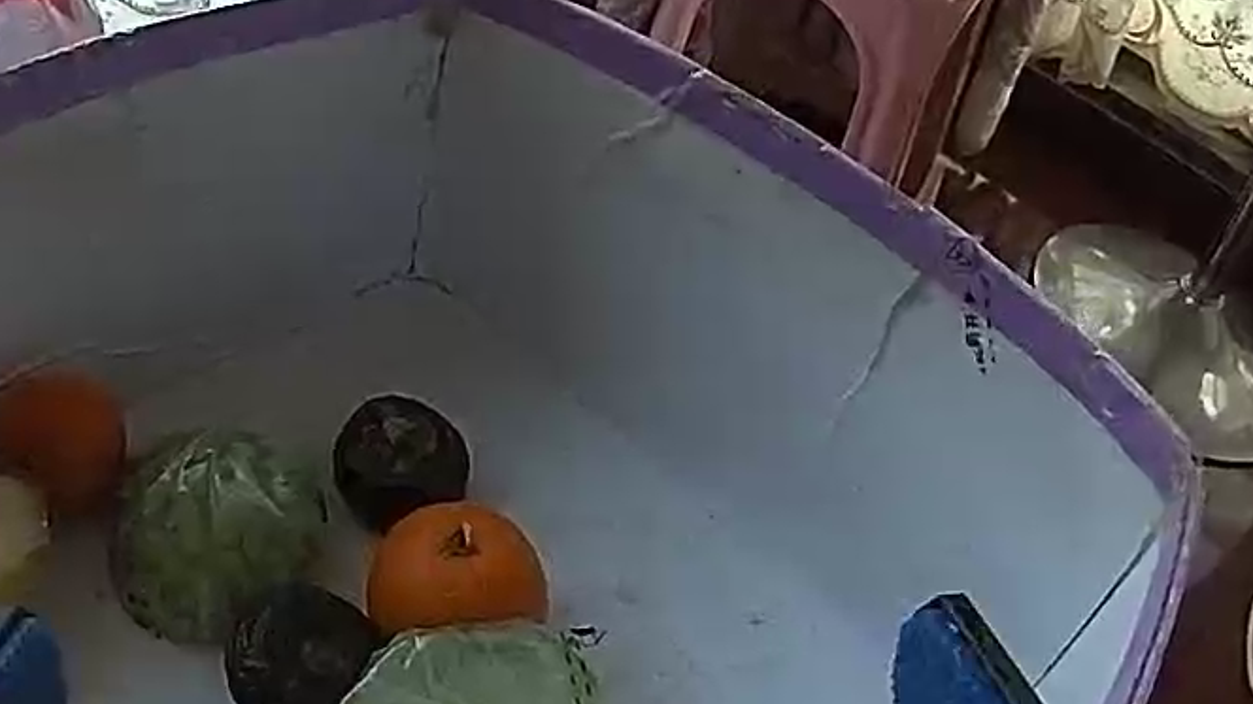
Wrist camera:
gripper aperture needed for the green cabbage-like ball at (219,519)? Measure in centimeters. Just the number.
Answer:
5.2
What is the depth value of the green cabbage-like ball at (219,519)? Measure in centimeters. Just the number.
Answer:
27.6
